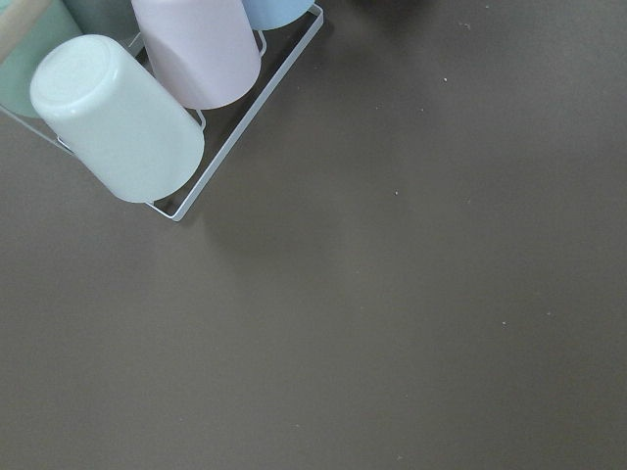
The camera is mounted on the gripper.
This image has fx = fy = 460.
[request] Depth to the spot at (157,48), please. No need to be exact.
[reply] 27 centimeters.
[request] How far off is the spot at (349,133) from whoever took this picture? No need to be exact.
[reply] 39 centimeters.
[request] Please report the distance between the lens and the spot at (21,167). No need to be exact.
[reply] 40 centimeters.
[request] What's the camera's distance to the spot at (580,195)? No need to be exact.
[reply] 37 centimeters.
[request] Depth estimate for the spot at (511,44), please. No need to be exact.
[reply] 39 centimeters.
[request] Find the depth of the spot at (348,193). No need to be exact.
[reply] 38 centimeters.
